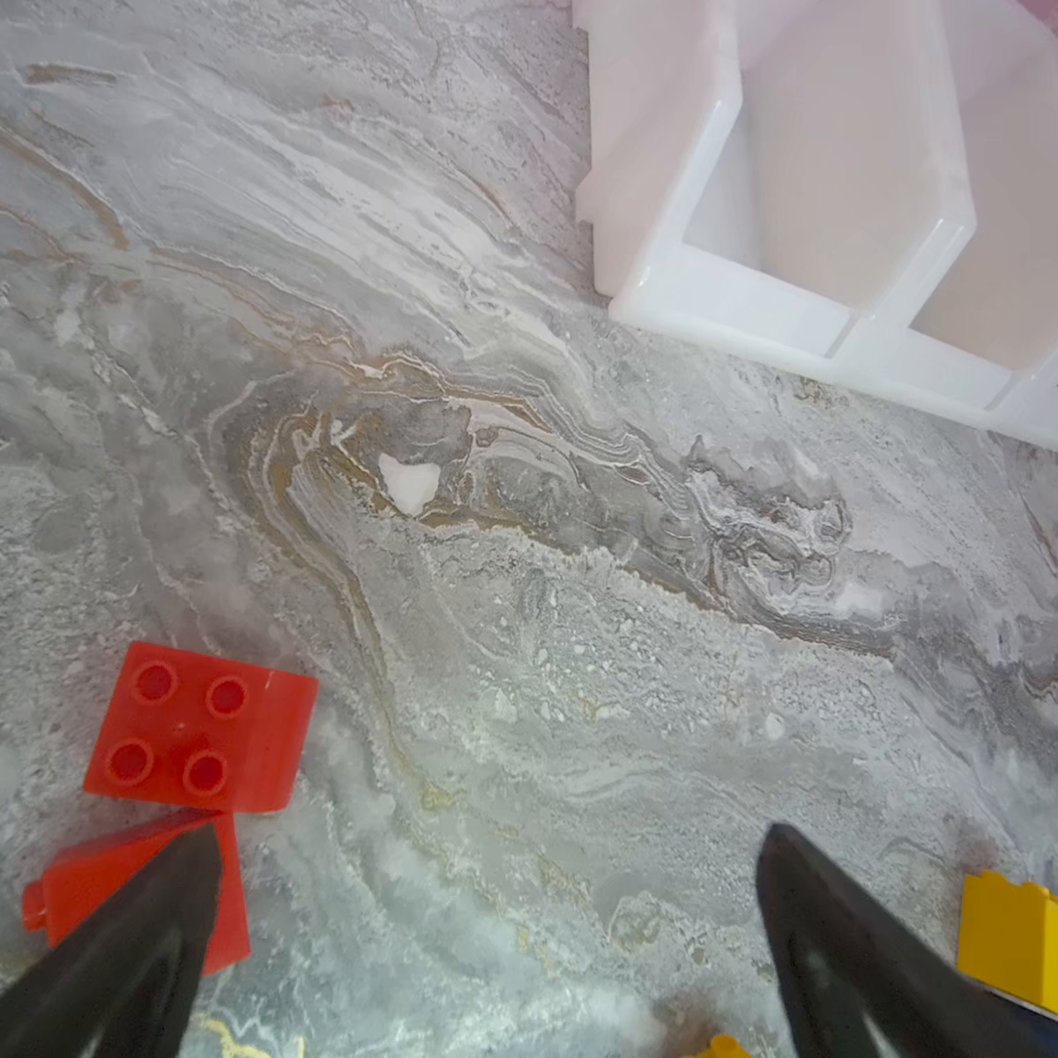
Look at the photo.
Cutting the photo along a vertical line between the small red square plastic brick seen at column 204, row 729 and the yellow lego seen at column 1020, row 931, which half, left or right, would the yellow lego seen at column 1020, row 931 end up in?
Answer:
right
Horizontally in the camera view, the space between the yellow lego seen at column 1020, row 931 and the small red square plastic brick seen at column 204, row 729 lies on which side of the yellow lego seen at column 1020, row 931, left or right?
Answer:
left
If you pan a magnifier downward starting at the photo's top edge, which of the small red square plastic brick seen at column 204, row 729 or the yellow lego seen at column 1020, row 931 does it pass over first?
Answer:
the small red square plastic brick
